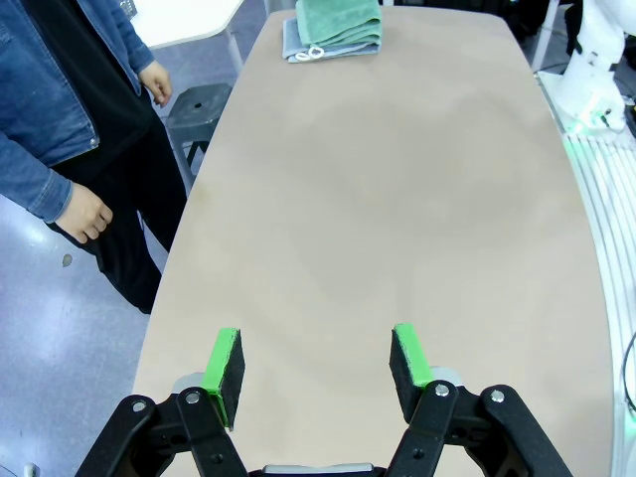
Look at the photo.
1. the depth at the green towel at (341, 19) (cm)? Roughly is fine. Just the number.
61
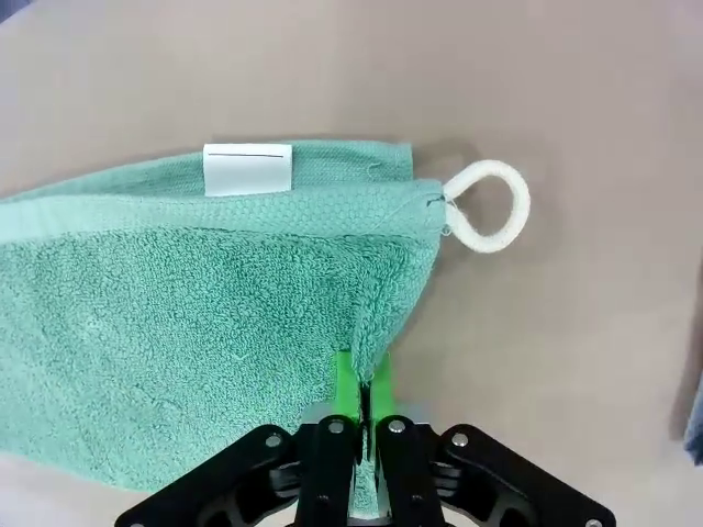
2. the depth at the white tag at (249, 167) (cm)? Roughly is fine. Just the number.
13
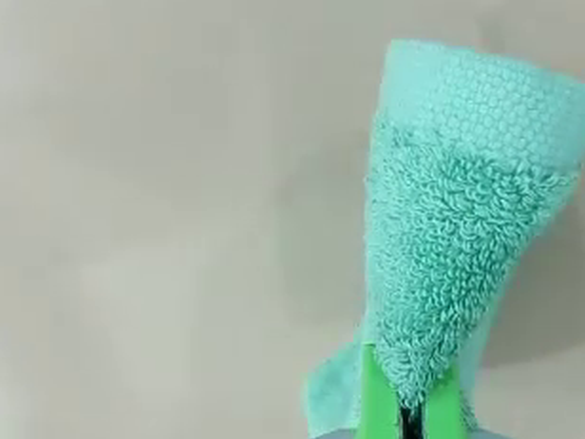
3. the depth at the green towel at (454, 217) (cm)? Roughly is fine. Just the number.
13
